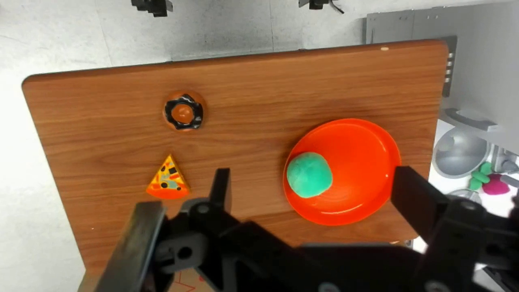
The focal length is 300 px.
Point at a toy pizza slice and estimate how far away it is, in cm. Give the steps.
Location: (168, 187)
Edges: (157, 172), (188, 194)
Span in pixels = √((188 - 157)² + (194 - 172)²) = 38 px
True span ≈ 5.8 cm
Distance from the camera = focal length · true span / span in pixels = 300 · 5.8 / 38 = 45.8 cm
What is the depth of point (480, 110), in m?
0.611
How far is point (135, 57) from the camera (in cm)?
106.4
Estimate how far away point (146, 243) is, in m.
0.094
